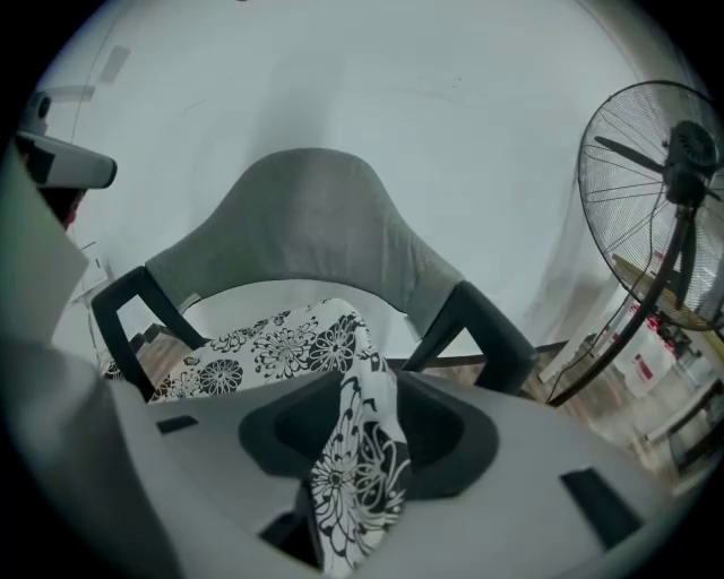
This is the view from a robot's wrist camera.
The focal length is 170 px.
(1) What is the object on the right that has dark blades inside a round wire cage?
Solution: It is an electric fan.
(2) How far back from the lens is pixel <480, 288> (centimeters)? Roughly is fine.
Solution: About 53 cm
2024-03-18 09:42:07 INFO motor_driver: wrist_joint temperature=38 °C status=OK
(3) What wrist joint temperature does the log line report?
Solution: The log line reports a wrist joint temperature of 38 °C.
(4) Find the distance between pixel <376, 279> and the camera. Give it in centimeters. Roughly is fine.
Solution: About 32 cm
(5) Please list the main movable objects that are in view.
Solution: Chair, fan, floral-patterned fabric
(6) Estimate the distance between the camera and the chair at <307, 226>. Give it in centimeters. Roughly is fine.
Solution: About 32 cm
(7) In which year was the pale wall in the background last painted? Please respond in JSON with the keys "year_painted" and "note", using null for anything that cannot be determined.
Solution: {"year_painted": null, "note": "The photo does not show when the wall was last painted."}
